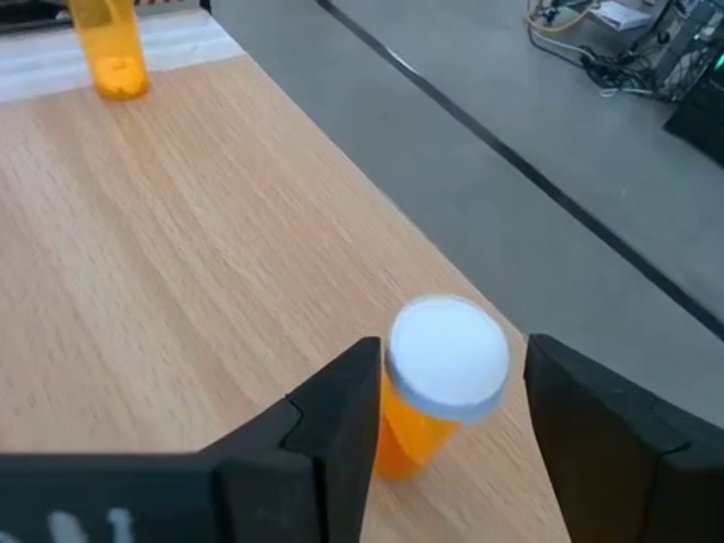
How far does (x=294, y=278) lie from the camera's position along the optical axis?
0.179m

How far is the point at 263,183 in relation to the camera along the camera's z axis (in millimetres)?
208

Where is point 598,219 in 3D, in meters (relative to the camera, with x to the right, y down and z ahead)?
(0.894, -0.197, 1.770)

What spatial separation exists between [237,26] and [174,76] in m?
2.221

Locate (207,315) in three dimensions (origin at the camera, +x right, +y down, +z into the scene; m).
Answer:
(-0.050, 0.015, 0.165)

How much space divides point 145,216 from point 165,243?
16mm

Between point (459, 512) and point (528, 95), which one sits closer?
point (459, 512)

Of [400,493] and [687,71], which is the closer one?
[400,493]

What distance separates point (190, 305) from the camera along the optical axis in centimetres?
16.6

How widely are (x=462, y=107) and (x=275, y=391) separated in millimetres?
2121

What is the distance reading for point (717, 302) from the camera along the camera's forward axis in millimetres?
1593

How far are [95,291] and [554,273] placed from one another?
1.577m

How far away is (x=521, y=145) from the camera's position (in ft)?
6.508

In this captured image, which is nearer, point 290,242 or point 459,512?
point 459,512

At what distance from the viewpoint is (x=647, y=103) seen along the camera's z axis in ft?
7.822

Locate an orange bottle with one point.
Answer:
(426, 409)

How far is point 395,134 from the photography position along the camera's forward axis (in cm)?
189.7

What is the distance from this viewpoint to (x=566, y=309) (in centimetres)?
147.4
